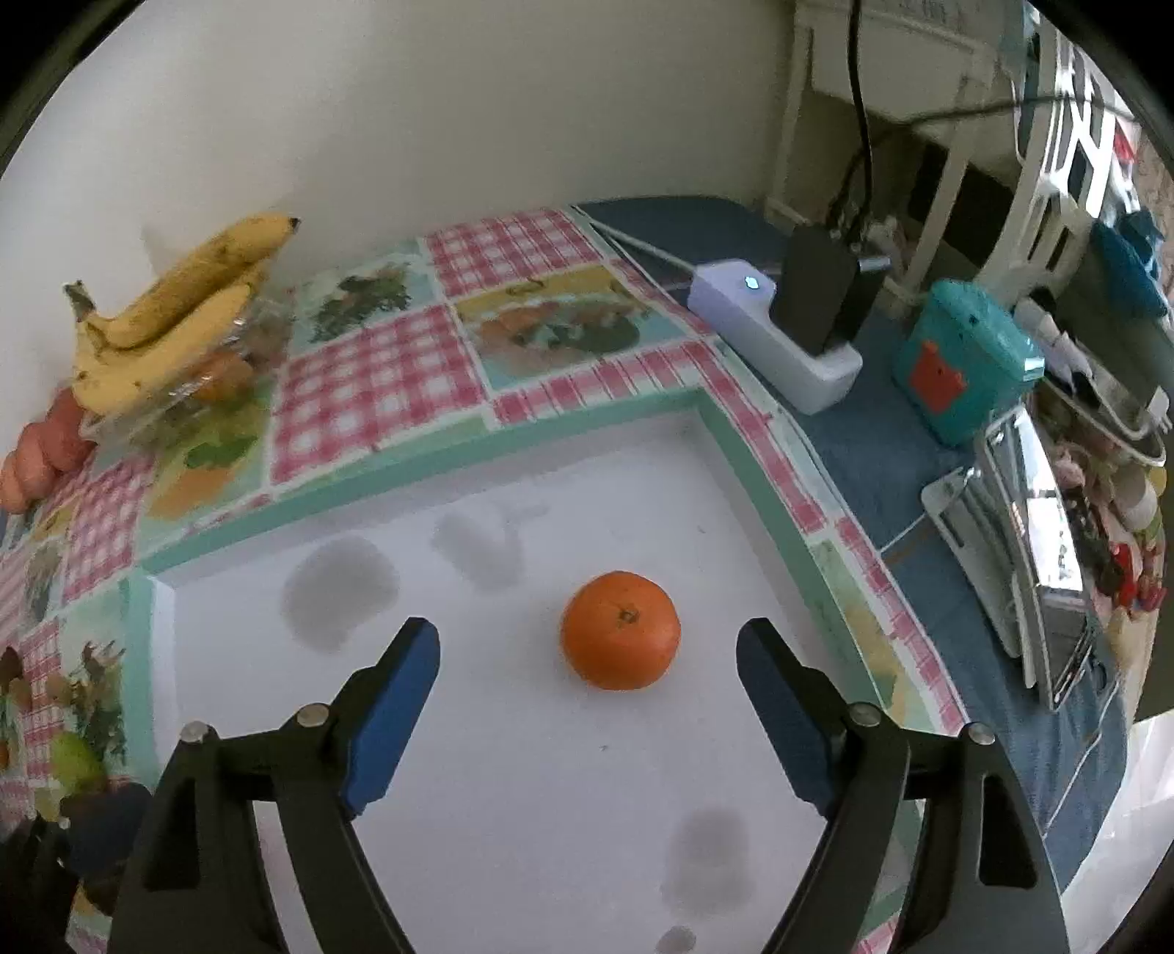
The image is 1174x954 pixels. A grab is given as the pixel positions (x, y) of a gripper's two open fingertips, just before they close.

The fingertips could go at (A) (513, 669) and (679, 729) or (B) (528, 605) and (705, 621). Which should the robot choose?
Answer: B

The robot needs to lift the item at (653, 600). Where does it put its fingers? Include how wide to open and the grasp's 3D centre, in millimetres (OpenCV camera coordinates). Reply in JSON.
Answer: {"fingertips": [[536, 613], [698, 666]], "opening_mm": 60, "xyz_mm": [11, 48, 153]}

